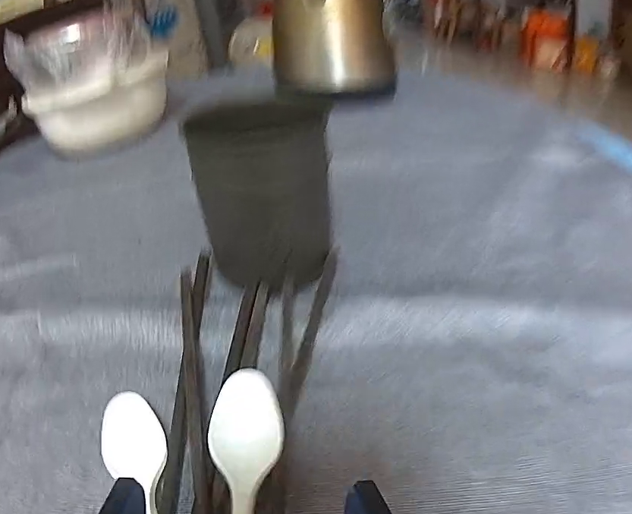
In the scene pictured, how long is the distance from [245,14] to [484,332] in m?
3.524

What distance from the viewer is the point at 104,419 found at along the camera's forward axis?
195 mm

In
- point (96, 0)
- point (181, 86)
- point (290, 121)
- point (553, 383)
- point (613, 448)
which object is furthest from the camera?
point (96, 0)

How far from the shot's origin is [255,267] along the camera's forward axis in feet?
0.884

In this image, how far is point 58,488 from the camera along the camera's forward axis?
0.568 feet

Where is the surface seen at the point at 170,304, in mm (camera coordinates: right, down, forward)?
(-87, 27, 270)

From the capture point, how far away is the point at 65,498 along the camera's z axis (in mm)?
170

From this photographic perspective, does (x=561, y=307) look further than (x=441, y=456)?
Yes

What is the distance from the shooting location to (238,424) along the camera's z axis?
0.612ft

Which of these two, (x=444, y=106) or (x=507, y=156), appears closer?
(x=507, y=156)

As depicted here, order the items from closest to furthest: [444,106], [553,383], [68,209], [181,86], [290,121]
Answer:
[553,383]
[290,121]
[68,209]
[444,106]
[181,86]

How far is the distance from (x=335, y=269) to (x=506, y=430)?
5.55 inches

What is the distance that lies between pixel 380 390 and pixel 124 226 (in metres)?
0.243

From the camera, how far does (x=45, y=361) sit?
237 mm

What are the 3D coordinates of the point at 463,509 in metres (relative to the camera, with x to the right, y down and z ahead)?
(0.066, 0.100, 0.168)

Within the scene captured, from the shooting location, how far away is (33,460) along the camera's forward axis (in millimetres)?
185

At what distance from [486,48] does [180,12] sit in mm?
2654

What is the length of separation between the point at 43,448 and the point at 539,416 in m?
0.250

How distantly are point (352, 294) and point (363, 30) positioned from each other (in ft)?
1.243

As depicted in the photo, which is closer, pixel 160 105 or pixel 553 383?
pixel 553 383

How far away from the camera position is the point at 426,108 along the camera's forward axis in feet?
1.740

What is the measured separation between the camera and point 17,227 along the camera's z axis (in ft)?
1.217

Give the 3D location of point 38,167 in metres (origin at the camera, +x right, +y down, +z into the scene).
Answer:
(-0.322, -0.125, 0.484)
